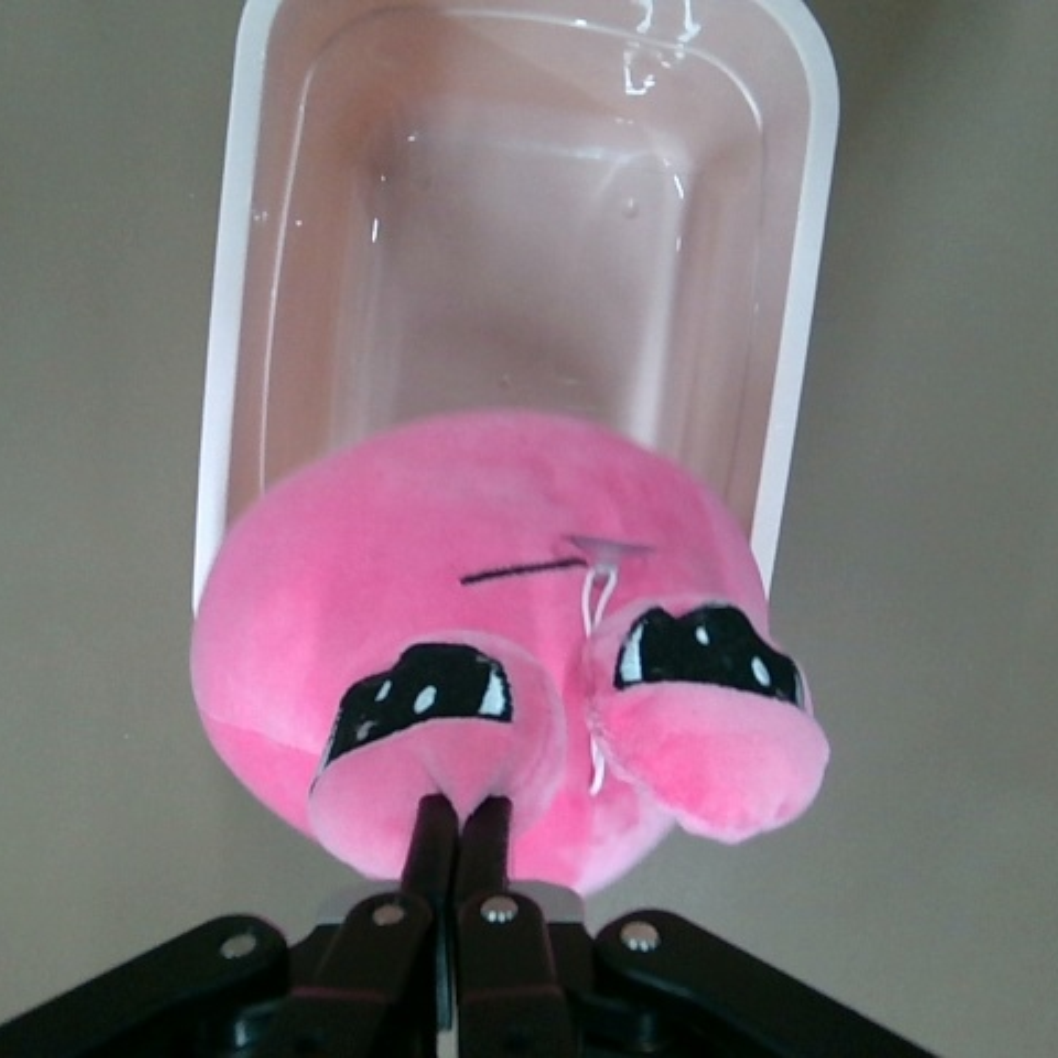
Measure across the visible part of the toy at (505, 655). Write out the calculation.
Real size ~ 14.3 cm
Endpoints: (218, 752), (755, 571)
Apparent size = sqrt((755 - 218)**2 + (752 - 571)**2) = 567 px
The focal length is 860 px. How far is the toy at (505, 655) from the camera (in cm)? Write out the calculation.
Depth = focal length * real size / apparent size = 860 * 14.3 / 567 = 21.7 cm
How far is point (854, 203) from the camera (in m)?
0.475
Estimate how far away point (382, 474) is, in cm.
23.2
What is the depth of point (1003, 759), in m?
0.517
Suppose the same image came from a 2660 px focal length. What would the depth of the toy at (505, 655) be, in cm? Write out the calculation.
Depth = focal length * real size / apparent size = 2660 * 14.3 / 567 = 67.1 cm
